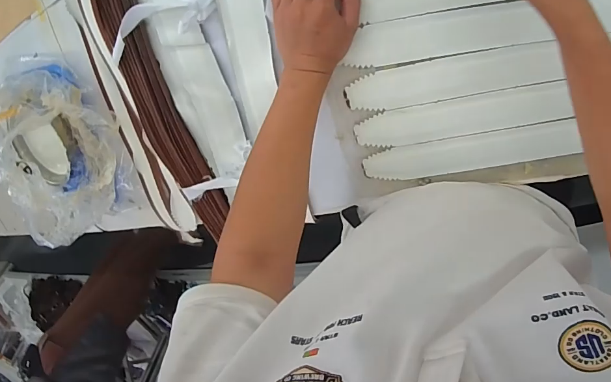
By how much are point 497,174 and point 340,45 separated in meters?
0.277

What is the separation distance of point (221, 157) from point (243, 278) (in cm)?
23.3

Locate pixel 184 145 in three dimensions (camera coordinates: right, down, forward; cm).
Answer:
(-17.0, -6.0, 54.0)

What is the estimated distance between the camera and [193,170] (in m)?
0.559

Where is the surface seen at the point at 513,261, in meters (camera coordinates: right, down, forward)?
(0.167, 0.061, 0.293)

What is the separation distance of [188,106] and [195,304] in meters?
0.292

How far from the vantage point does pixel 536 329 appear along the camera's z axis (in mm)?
213

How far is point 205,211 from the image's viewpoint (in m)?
0.587

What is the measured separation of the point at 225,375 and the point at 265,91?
355mm

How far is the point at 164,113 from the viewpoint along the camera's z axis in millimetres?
513

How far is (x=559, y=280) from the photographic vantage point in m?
0.247

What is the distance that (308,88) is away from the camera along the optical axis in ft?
1.417

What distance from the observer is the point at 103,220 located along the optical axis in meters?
0.743

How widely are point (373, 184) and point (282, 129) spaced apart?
19.2 centimetres

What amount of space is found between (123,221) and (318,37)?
0.555m

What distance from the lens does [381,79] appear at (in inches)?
18.35

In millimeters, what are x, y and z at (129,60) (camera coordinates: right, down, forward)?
(-233, -159, 465)

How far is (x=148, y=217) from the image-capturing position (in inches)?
28.65
